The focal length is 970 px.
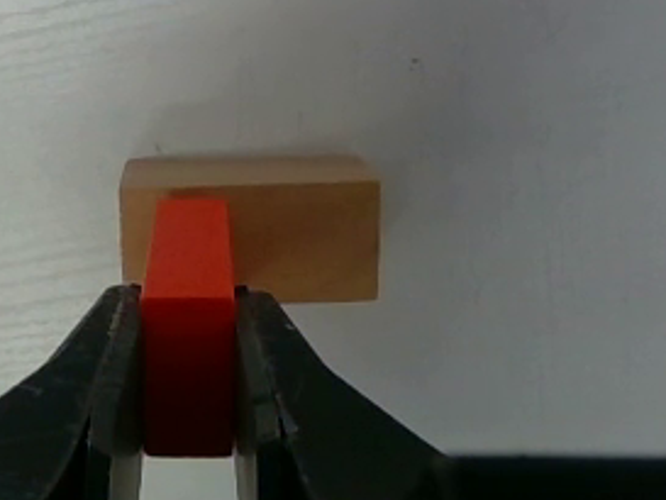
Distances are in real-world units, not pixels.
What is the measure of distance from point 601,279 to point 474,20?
0.213 feet

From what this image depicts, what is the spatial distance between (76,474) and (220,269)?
66 millimetres

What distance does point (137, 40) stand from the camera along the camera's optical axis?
0.191 m

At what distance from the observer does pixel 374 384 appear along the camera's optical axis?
0.223 metres

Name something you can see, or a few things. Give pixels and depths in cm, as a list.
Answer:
- red block [191, 303]: 13.1 cm
- tan block [306, 225]: 18.4 cm

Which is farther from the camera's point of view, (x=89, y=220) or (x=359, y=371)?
(x=359, y=371)

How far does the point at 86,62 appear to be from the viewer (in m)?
0.191

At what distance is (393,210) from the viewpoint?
0.211m

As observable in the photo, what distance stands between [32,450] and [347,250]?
0.359ft

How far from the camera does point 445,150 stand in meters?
0.208

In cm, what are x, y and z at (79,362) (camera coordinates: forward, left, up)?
(10.7, 2.9, -1.3)

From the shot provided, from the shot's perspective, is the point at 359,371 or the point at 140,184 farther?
the point at 359,371

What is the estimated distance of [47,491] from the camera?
0.228 ft

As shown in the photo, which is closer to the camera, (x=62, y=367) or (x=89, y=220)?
(x=62, y=367)

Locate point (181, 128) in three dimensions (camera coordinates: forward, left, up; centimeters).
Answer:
(19.8, 3.2, 2.5)

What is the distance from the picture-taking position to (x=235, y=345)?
122 millimetres

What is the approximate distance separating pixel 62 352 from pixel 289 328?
0.095 ft

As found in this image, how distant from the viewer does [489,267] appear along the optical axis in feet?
0.716
